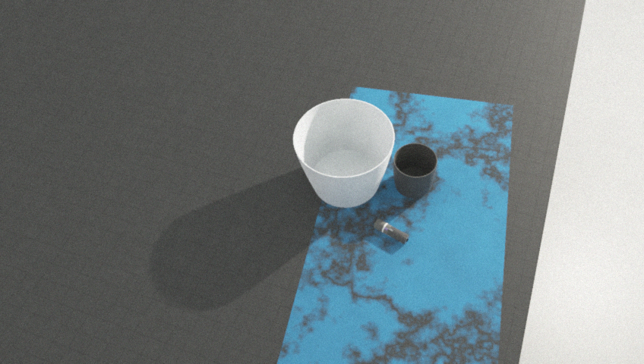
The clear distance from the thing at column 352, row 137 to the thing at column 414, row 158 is 0.7 centimetres.
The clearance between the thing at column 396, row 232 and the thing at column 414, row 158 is 5.6 centimetres.
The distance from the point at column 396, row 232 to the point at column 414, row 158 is 12.4 centimetres.
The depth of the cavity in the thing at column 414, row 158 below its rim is 5.4 centimetres.
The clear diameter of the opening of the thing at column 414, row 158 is 5.9 centimetres.
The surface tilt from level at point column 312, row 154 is 78 deg.
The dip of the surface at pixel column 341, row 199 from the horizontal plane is 78 deg.
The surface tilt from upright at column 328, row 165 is 90 deg.
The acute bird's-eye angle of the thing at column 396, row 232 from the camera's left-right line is 35 deg.
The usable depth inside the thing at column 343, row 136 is 9.5 centimetres.
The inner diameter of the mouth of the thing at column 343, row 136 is 13.5 centimetres.
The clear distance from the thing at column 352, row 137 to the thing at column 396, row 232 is 3.6 centimetres.
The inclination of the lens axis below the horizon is 55 deg.
